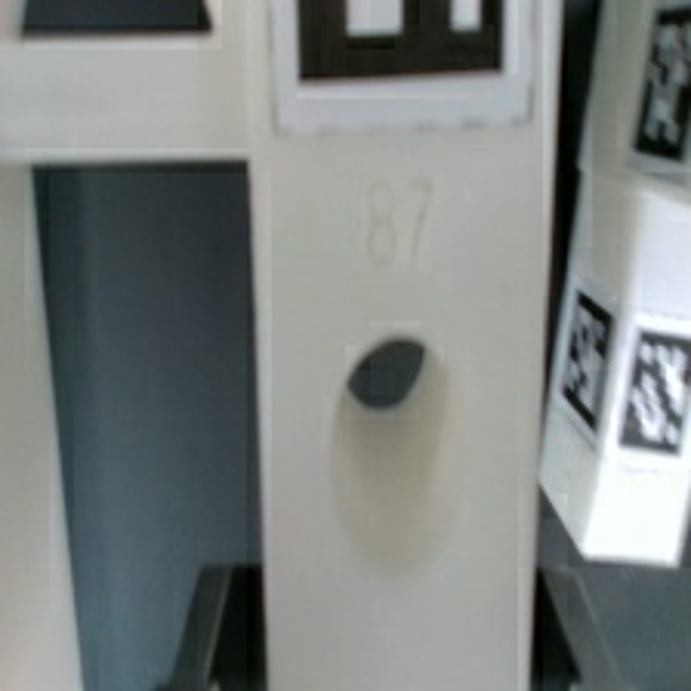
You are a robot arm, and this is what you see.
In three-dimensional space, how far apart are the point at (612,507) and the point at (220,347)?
Approx. 0.122 m

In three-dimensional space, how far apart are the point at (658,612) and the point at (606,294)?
Approx. 0.090 m

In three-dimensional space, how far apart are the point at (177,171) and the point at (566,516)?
Approx. 0.133 m

